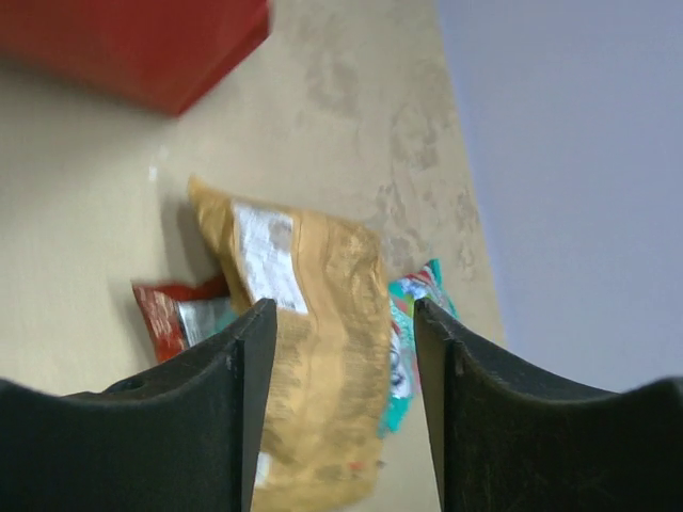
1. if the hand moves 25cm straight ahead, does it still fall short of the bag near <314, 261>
no
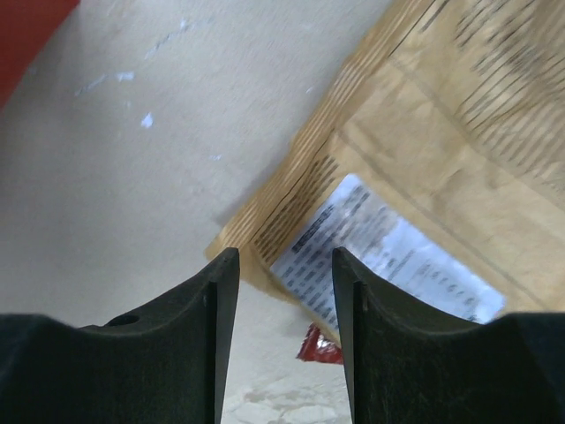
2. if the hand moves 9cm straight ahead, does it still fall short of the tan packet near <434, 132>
no
